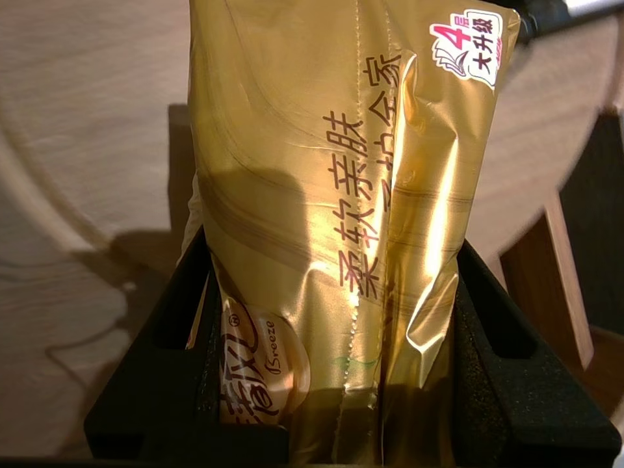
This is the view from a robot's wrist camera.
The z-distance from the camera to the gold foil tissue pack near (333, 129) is 0.08m.
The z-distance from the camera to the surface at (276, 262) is 0.07m.
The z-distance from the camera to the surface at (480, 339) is 0.07m.
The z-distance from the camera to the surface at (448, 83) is 0.08m.
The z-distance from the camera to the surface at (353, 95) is 0.08m.
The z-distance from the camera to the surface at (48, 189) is 0.22m.
